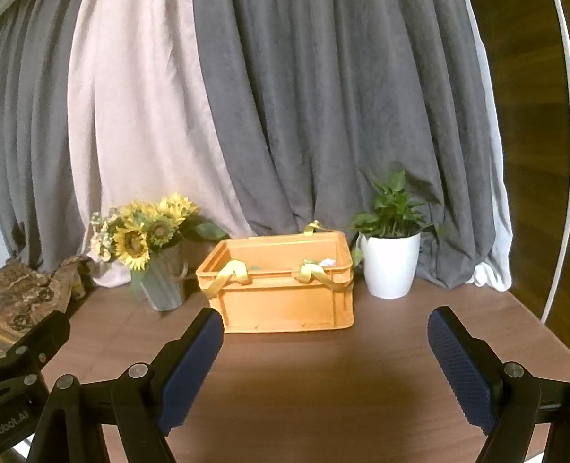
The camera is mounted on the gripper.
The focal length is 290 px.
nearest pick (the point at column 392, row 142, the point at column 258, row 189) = point at column 392, row 142
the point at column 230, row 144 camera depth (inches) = 27.5
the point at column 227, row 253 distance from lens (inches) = 26.3
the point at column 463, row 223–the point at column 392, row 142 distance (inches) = 9.6
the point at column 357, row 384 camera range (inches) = 15.8
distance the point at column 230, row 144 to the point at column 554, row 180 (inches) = 28.6
